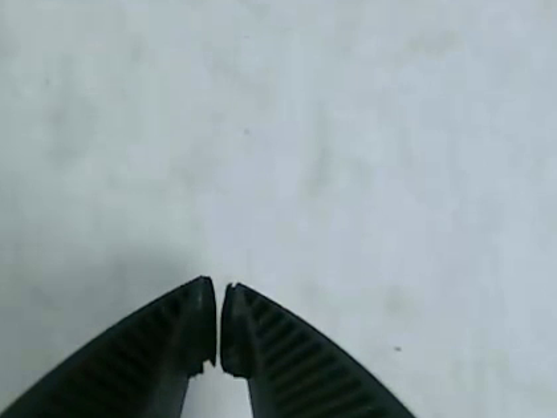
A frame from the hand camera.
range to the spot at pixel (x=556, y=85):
0.158 m
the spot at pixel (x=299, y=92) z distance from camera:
0.149 m
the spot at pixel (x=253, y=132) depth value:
0.145 m
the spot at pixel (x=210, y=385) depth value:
0.138 m
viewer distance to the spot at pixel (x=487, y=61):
0.157 m
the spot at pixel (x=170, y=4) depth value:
0.148 m
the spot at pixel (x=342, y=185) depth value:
0.147 m
